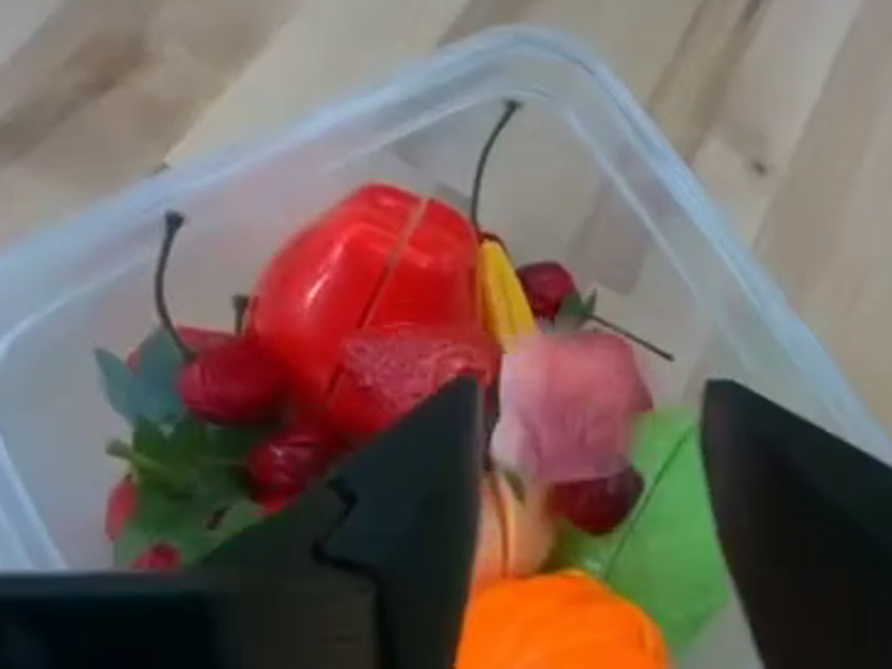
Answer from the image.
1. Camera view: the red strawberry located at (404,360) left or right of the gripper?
Left, no doubt.
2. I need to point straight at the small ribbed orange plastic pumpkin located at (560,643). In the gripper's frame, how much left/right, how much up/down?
Move 1 mm left and 92 mm down.
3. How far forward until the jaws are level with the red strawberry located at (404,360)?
60 mm or so.
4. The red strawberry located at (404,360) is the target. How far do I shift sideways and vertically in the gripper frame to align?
It's 36 mm left and 22 mm down in the gripper's frame.
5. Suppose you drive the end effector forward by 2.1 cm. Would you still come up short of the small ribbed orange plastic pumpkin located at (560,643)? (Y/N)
Y.
